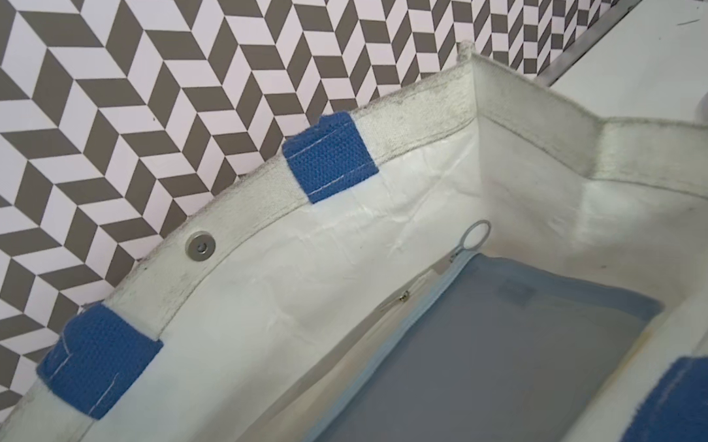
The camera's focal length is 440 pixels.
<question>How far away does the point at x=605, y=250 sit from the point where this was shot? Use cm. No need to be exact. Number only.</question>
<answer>21</answer>
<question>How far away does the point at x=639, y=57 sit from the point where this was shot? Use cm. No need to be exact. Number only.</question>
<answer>51</answer>
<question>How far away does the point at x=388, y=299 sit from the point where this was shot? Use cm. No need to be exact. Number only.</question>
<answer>27</answer>
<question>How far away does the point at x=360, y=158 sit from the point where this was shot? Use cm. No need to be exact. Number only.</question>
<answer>23</answer>
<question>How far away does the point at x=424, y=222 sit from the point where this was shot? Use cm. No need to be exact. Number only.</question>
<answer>26</answer>
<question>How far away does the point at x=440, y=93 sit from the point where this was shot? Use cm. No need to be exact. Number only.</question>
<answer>22</answer>
